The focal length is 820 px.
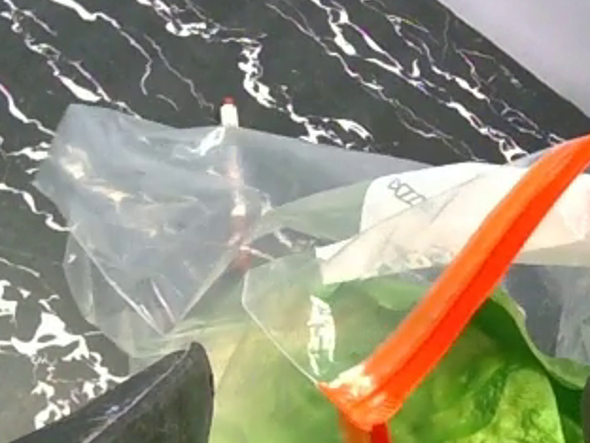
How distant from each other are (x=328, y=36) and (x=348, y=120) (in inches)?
3.44

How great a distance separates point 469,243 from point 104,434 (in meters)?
0.072

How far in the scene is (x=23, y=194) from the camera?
0.488 m

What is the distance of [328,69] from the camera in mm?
650

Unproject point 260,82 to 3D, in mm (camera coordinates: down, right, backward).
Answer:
(-101, -23, -613)

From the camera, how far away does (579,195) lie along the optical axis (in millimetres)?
147

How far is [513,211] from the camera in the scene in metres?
0.141

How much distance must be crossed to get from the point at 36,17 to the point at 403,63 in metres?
0.287

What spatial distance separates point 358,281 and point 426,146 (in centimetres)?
48.7

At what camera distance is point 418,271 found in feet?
0.522

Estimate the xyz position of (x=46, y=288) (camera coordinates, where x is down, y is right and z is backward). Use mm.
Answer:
(37, -131, -459)

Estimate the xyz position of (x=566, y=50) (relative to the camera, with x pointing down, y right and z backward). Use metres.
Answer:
(-0.162, 0.257, -0.755)

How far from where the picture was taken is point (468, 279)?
14.0 cm

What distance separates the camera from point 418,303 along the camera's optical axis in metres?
0.143

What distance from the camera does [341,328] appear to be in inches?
6.48

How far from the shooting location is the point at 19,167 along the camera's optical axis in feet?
1.632
